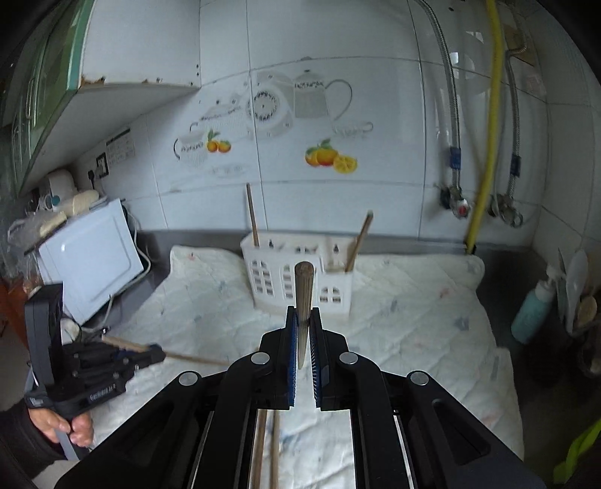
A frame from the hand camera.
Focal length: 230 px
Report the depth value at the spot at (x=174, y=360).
~33.7 centimeters

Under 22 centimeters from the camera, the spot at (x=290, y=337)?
yep

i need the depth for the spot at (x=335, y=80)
~32.9 centimeters

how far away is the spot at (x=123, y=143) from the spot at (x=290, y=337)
~77.0 centimeters

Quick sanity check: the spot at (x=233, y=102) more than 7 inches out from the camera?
yep

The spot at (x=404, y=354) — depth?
~32.3 centimeters

